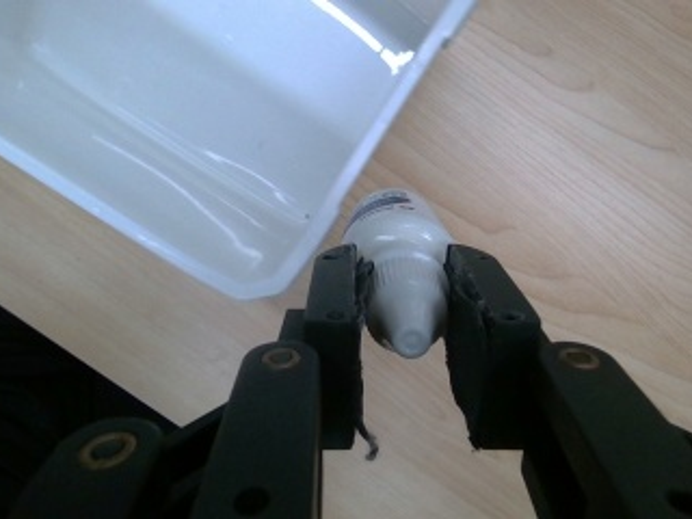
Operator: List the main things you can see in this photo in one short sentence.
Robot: A black gripper, a small white bottle and a whitish plastic tub are in view on a light wood-grain surface.
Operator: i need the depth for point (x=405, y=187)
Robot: 29.7 centimeters
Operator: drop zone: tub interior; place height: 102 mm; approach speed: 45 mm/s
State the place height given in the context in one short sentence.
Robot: The place height is 102 mm.
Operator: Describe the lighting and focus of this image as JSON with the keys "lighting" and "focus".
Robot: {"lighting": "soft and cool, with bright reflections on the plastic tub", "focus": "slightly soft"}
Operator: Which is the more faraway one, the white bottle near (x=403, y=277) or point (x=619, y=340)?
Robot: point (x=619, y=340)
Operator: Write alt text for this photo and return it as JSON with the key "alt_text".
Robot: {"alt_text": "Black gripper jaws around a small white bottle with a pointed cap, beside a pale plastic tub on a wood-grain surface."}
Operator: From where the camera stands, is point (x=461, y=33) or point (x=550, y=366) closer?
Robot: point (x=550, y=366)
